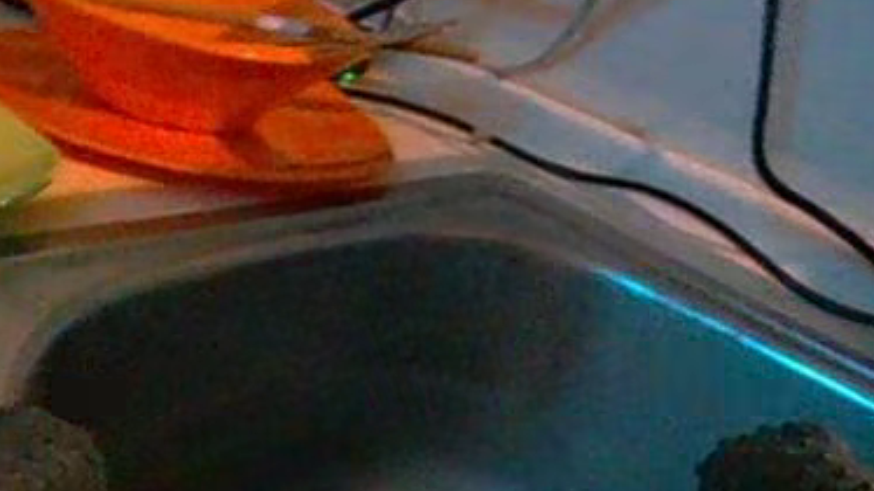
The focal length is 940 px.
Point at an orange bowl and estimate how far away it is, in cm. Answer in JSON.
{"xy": [176, 73], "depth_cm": 41.2}
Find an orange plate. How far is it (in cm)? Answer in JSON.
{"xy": [316, 139], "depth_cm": 47.3}
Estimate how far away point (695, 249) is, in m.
0.51
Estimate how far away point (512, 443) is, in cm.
50.1
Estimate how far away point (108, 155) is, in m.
0.41
